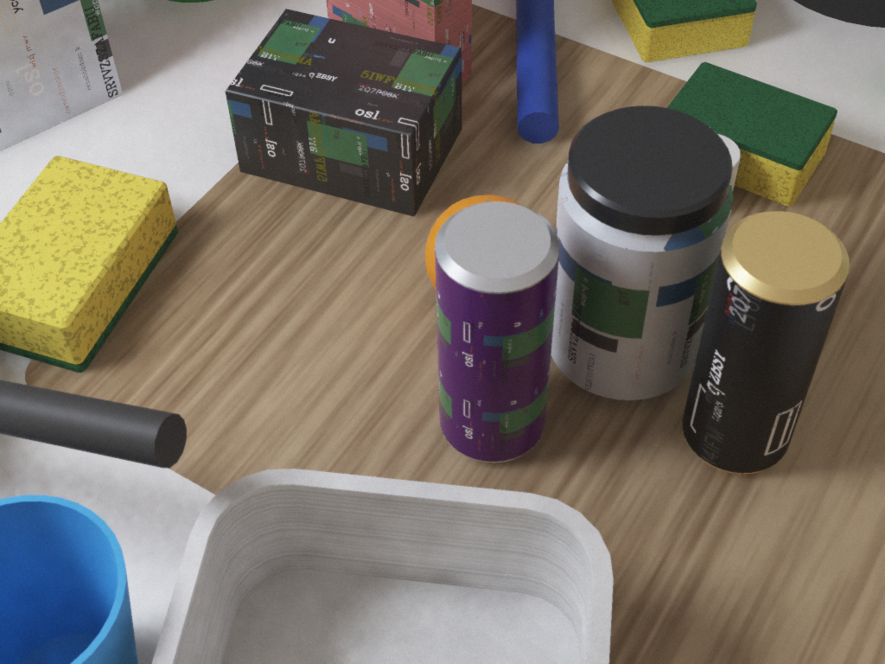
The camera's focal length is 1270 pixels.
range to the spot at pixel (x=421, y=35): 77 cm
closer: the sponge located at (x=760, y=129) or the can located at (x=762, y=339): The can
the spot at pixel (x=421, y=35) → the sponge located at (x=760, y=129) length: 21 cm
depth reading for the box located at (x=347, y=111): 70 cm
depth at the spot at pixel (x=704, y=98): 74 cm
